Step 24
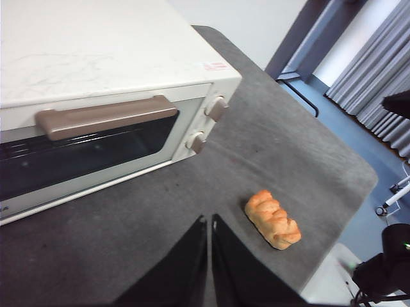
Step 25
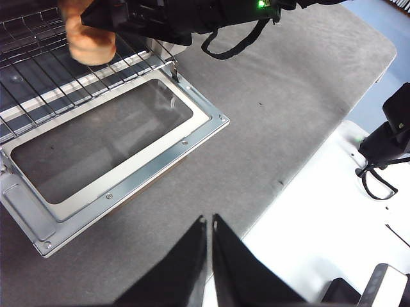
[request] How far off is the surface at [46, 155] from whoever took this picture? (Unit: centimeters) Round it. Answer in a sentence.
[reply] The distance between the lens and the surface at [46, 155] is 38 cm.
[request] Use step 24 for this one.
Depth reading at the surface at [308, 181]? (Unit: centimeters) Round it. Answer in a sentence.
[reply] The distance from the camera to the surface at [308, 181] comes out to 69 cm.
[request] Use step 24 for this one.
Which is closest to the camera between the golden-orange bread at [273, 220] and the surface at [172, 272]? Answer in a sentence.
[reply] Of the surface at [172, 272] and the golden-orange bread at [273, 220], the one nearer the lens is the surface at [172, 272].
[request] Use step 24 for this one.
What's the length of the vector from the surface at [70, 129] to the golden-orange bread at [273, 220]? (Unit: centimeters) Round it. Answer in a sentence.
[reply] Between the surface at [70, 129] and the golden-orange bread at [273, 220], the distance is 36 cm.
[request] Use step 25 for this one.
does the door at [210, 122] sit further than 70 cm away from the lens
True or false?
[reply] false
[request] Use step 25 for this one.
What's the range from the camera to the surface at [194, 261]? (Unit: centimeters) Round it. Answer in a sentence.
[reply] Measured from the camera, the surface at [194, 261] is 8 cm away.
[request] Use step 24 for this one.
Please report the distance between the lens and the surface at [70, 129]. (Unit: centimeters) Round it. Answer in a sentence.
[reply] The surface at [70, 129] appears at a camera distance of 23 cm.
